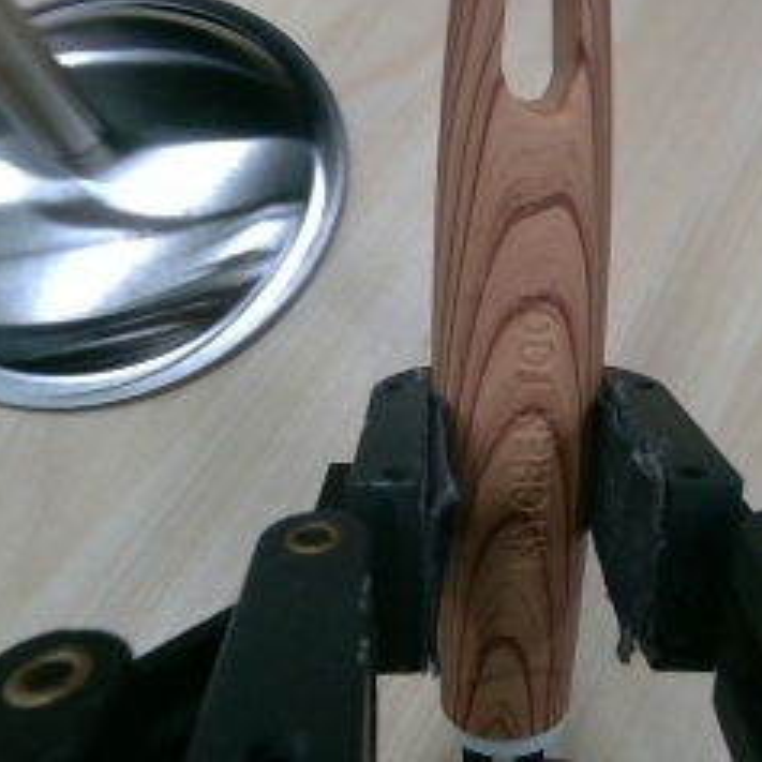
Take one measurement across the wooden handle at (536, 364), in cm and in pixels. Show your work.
Actual span ≈ 2.3 cm
Opposite edges: (432, 362), (602, 366)
Apparent span = √((602 - 432)² + (366 - 362)²) = 170 px
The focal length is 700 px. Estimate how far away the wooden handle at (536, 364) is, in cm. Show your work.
Distance from the camera = focal length · actual span / apparent span = 700 · 2.3 / 170 = 9.5 cm
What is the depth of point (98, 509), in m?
0.180
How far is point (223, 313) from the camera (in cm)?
19.5
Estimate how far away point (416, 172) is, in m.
0.212
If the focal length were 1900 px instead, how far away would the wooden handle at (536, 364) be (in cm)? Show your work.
Distance from the camera = focal length · actual span / apparent span = 1900 · 2.3 / 170 = 25.7 cm
